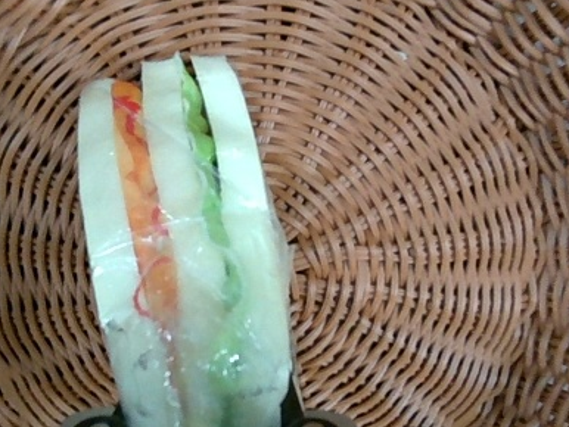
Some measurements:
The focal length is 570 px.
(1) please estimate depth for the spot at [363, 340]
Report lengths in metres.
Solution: 0.212
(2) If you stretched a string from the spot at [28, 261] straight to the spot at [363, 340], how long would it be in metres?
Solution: 0.125
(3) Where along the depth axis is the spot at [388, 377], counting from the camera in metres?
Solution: 0.216
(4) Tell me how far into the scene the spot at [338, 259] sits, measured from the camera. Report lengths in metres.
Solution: 0.205
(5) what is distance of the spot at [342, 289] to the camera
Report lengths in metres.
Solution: 0.208
